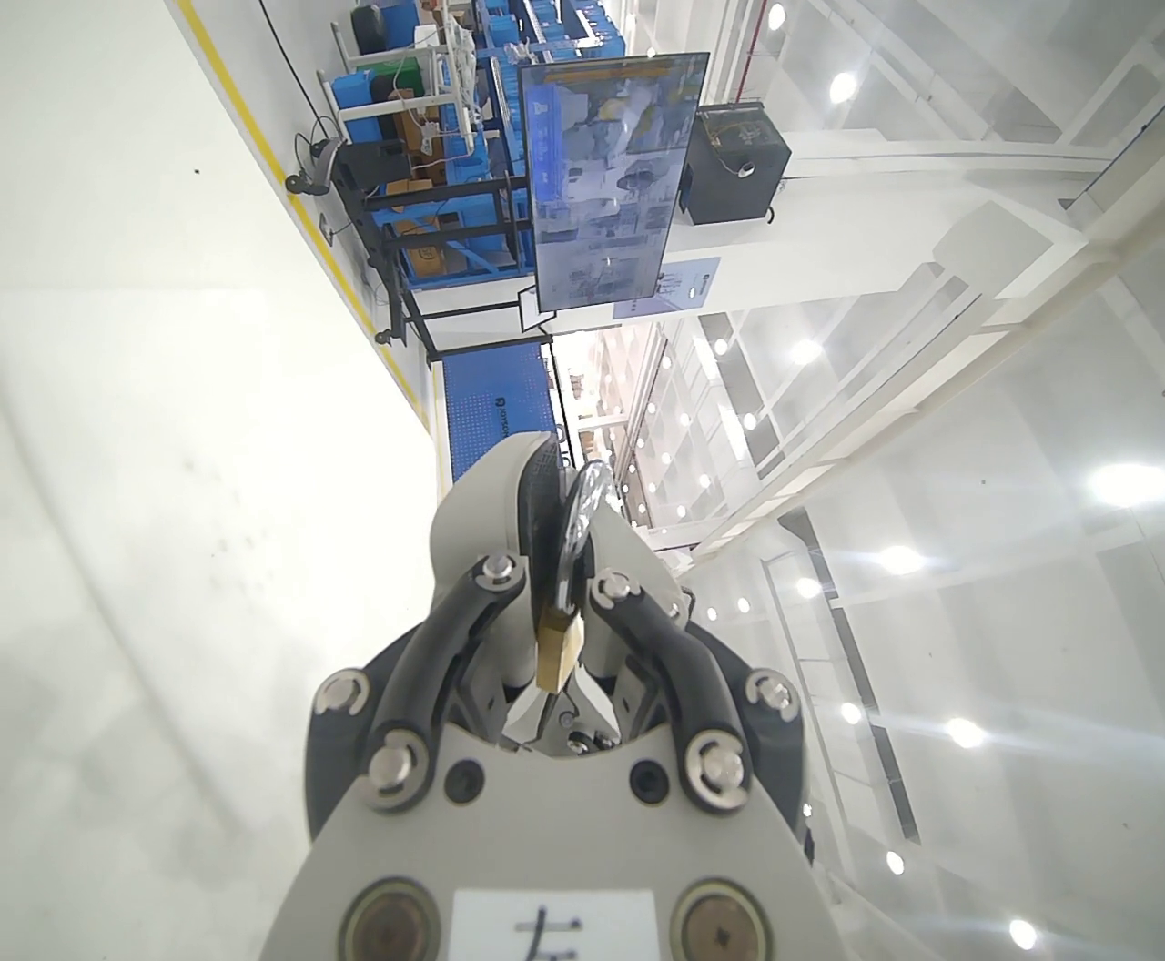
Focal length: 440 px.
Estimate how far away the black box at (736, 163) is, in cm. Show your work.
True size ~ 81.1 cm
Endpoints: (722, 223), (751, 102)
Size in pixels = sqrt((751 - 722)**2 + (223 - 102)**2) = 124 px
Depth = focal length * true size / size in pixels = 440 * 81.1 / 124 = 287.8 cm
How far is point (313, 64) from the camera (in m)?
2.083
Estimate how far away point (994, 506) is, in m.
3.128
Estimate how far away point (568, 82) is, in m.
1.835
